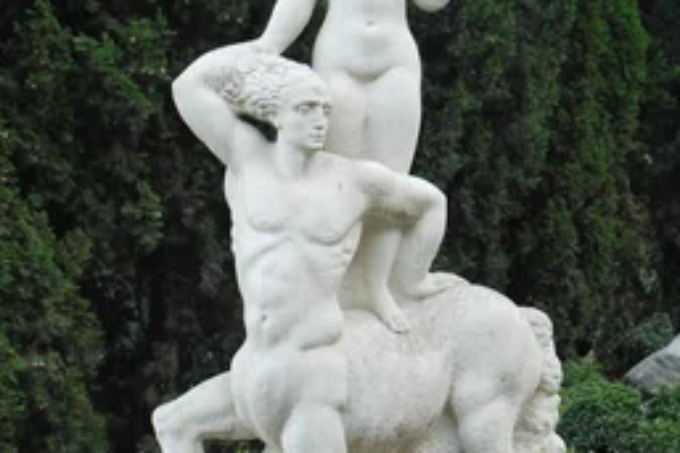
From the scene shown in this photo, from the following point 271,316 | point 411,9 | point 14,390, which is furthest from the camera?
point 411,9

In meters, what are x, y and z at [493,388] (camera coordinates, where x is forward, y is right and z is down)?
(5.09, 0.47, 0.50)

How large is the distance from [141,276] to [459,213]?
1.82m

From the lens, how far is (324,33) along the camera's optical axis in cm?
514

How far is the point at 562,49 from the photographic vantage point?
8.70 meters

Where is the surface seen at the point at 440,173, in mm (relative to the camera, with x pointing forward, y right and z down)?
(7881, 477, -250)

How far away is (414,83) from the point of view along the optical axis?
5186mm

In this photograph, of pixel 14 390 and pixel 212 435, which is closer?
pixel 212 435

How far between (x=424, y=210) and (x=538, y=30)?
149 inches

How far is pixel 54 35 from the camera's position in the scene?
6.58m

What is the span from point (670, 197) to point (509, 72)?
2044mm

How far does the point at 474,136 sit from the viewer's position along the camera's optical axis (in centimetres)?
822

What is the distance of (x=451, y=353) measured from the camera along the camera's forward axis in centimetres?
507

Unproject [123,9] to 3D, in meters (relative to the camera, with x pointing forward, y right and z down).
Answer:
(6.81, -0.89, -0.89)

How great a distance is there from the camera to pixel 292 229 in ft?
15.5

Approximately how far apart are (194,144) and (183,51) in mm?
392

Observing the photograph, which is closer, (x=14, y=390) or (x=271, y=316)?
(x=271, y=316)

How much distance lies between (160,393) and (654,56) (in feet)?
13.1

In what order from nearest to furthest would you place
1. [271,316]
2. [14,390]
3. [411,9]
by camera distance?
[271,316]
[14,390]
[411,9]

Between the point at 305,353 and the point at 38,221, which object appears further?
the point at 38,221

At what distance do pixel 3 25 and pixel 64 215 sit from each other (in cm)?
81

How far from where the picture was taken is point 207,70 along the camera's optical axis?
4.87 m

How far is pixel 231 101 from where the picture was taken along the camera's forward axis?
4843 mm
